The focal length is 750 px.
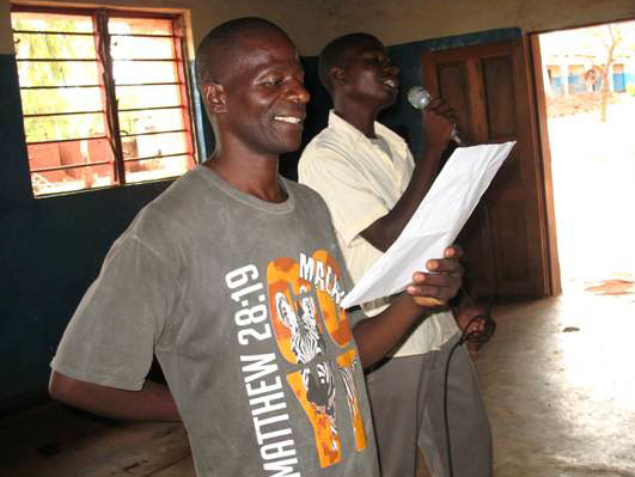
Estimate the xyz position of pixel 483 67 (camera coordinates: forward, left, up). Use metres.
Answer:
(5.83, -1.29, 1.33)

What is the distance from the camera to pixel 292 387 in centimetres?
114

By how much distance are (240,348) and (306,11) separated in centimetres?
569

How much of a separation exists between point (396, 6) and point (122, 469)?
4369 mm

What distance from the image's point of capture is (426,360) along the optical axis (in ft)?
6.57

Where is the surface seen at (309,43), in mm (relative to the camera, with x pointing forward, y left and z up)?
(6445, 72, 1678)

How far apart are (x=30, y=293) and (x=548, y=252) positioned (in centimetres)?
391

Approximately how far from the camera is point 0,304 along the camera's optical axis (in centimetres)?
431

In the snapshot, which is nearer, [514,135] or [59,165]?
[59,165]

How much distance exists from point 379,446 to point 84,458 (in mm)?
2210

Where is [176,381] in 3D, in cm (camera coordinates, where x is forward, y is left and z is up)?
(112, 21, -21)

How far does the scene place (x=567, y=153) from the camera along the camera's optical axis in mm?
16222

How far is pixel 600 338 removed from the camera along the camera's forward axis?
189 inches

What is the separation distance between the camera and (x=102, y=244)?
483 cm

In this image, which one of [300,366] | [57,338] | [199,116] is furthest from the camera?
[199,116]

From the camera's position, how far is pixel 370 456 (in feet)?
4.06

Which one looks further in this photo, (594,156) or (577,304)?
(594,156)

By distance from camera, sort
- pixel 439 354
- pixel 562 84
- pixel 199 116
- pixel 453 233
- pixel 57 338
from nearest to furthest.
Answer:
pixel 453 233 < pixel 439 354 < pixel 57 338 < pixel 199 116 < pixel 562 84

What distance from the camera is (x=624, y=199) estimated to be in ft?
34.0

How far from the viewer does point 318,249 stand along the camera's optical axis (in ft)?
4.17

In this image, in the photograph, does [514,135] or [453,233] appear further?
[514,135]

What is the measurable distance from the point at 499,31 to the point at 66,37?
3.21 meters

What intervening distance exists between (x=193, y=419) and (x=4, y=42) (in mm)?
3899
